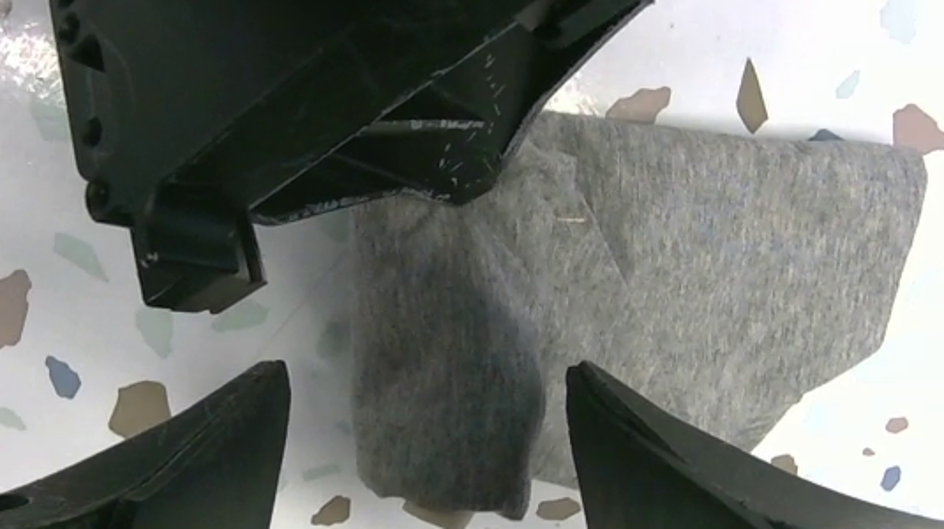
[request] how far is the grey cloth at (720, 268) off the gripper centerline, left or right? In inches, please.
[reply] 3.1 in to the right, more or less.
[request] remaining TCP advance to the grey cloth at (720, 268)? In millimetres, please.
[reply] Around 43 mm to go.
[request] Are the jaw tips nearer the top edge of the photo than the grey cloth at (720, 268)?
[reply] No.
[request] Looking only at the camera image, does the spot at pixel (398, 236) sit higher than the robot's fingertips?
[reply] Yes.
